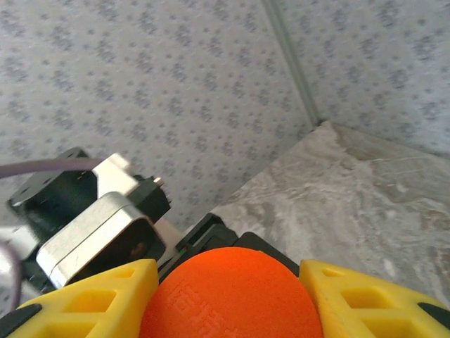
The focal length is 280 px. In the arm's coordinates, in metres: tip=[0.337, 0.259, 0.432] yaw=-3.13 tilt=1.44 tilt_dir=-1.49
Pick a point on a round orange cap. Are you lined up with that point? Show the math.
Round orange cap: at (233, 296)
Spot straight below the gripper: (229, 273)
Offset right in the image ≈ 0.007 m
Offset up in the image ≈ -0.018 m
Image right, in the arm's axes = (cos(yaw), sin(yaw)) = (cos(-3.13), sin(-3.13)) = (-1.000, -0.012)
Image up, in the arm's axes = (-sin(yaw), cos(yaw)) = (0.012, -1.000)
Move = offset right · image right + offset up · image up = 0.007 · (-1.000, -0.012) + (-0.018) · (0.012, -1.000) = (-0.007, 0.018) m
New position = tip + move = (0.337, 0.259) + (-0.007, 0.018) = (0.330, 0.277) m
Length of the move = √((-0.007)² + 0.018²) = 0.019 m
Lined up (within 0.02 m)? 0.019 < 0.02, so yes
